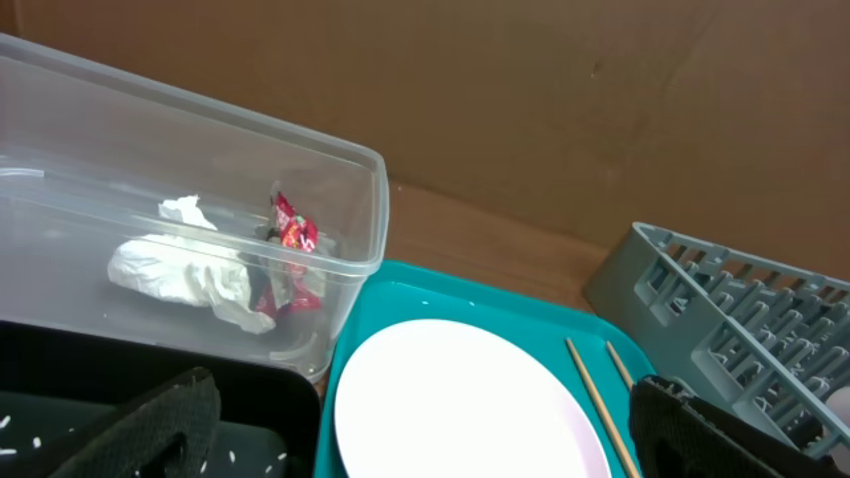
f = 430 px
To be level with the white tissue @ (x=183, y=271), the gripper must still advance 17.0 cm.
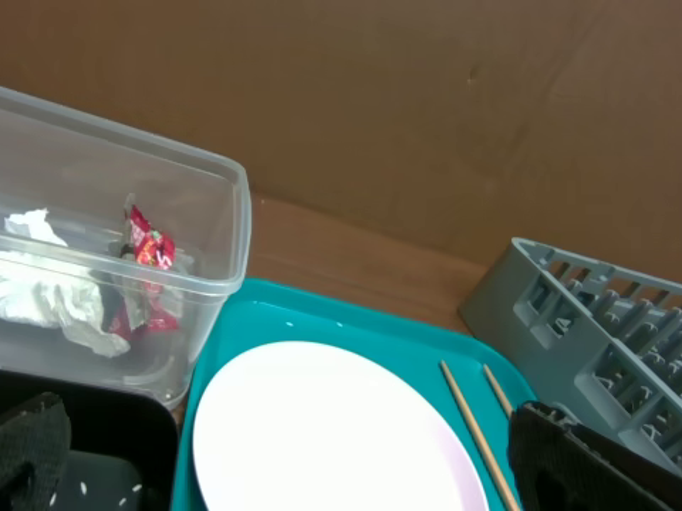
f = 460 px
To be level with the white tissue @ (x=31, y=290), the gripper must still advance 17.0 cm.
